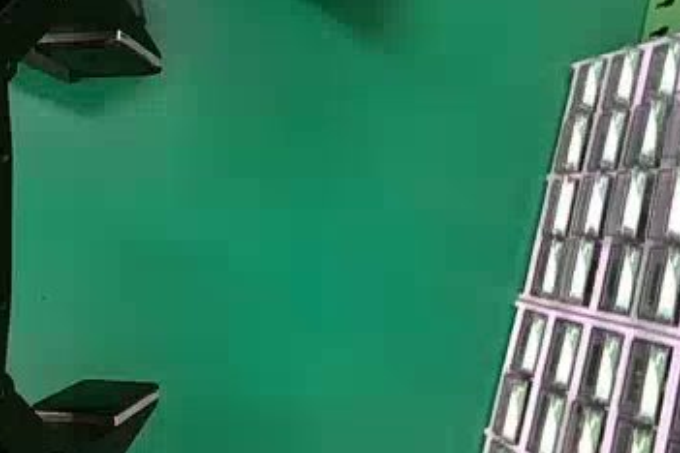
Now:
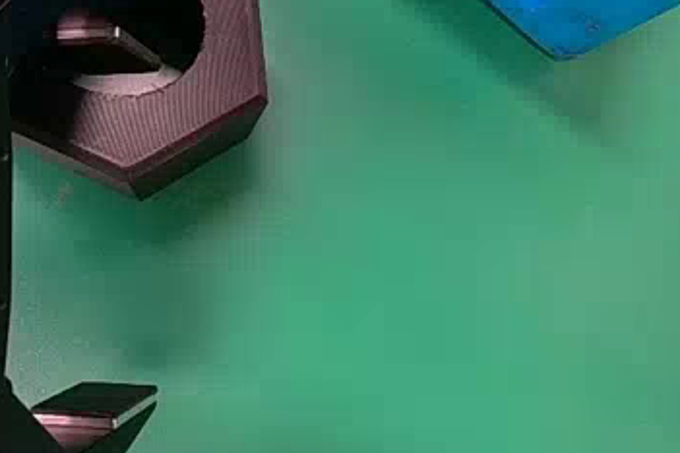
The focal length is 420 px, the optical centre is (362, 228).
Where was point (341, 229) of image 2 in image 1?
[180, 100]
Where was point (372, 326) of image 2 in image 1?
[207, 164]
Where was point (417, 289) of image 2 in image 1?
[238, 141]
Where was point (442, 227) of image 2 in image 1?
[254, 101]
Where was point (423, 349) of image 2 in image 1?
[245, 180]
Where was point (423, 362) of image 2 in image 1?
[245, 189]
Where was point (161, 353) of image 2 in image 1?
[61, 173]
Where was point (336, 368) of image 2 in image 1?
[183, 189]
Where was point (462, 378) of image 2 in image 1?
[274, 200]
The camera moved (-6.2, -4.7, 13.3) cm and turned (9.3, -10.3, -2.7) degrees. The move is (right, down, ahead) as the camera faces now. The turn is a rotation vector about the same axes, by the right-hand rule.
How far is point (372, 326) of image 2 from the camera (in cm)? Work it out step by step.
Match in image 1: (207, 164)
Lens distortion: small
Corrected for the turn = (207, 164) rotated by (-9.3, 10.3, 2.7) degrees = (291, 229)
Disparity in y = 229 - 326 = -97 px
Pixels from centre = 229 - 228 = 1 px
Depth = (focal length * move down - pixels from centre * move ahead) / disparity = (420 * (-4.7) - 1 * 13.3) / (-97) = (-1974 - 13.3) / (-97) = -1987.3 / (-97) = 20.5 cm
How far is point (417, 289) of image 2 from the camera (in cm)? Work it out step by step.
Match in image 1: (238, 141)
Lens distortion: small
Corrected for the turn = (238, 141) rotated by (-9.3, 10.3, 2.7) degrees = (321, 209)
Disparity in x = 321 - 417 = -96 px
Pixels from centre = 321 - 362 = -41 px
Depth = (focal length * move right - pixels from centre * move ahead) / disparity = (420 * (-6.2) - (-41) * 13.3) / (-96) = (-2604 - (-545.3)) / (-96) = -2058.7 / (-96) = 21.4 cm
